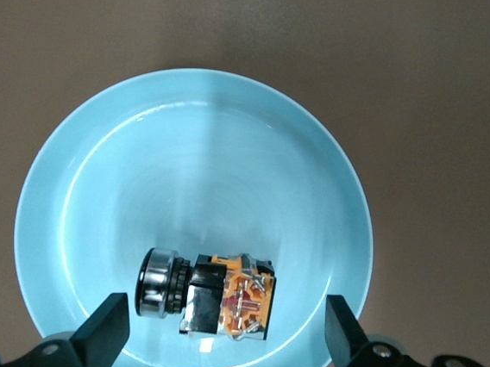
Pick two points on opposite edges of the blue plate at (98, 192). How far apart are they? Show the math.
Actual size ≈ 18.4 cm
Edges: (15, 229), (371, 229)
Size in pixels = 371 - 15 = 356 px
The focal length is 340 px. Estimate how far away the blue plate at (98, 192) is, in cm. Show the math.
Depth = focal length · actual size / size in pixels = 340 · 18.4 / 356 = 17.6 cm
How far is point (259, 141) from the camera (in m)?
0.18
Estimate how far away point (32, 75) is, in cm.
18.9
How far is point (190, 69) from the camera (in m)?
0.17
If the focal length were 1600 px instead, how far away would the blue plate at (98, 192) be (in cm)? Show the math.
Depth = focal length · actual size / size in pixels = 1600 · 18.4 / 356 = 82.7 cm
